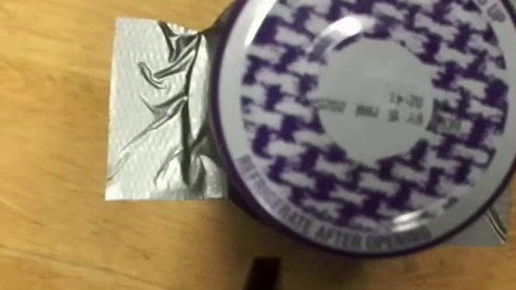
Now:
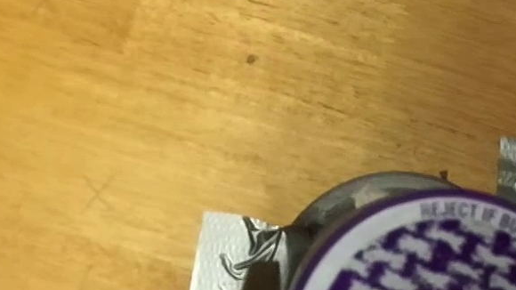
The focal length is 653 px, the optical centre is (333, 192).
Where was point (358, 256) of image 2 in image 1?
[283, 1]
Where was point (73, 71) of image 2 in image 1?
out of view
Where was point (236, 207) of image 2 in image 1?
[151, 12]
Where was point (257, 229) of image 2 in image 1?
[175, 35]
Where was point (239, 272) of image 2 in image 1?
[160, 81]
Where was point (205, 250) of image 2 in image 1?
[122, 59]
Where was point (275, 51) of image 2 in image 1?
out of view
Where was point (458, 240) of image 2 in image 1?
out of view
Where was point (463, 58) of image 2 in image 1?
out of view
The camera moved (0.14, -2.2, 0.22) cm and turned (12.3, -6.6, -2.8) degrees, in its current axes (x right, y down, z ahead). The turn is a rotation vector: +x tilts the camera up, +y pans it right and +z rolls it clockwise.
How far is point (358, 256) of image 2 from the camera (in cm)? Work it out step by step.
In image 1: (283, 1)
Lens distortion: small
Corrected for the turn = (283, 1) rotated by (-12.3, 6.6, 2.8) degrees = (365, 146)
Disparity in y = 146 - 256 = -110 px
Pixels from centre = 146 - 192 = -46 px
Depth = (focal length * move down - pixels from centre * move ahead) / disparity = (653 * (-2.2) - (-46) * 0.22) / (-110) = (-1436.6 - (-10.12)) / (-110) = -1426.48 / (-110) = 13.0 cm
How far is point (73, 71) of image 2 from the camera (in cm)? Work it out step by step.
In image 1: out of view, so can't triangulate
Estimated depth ~ 27.0 cm
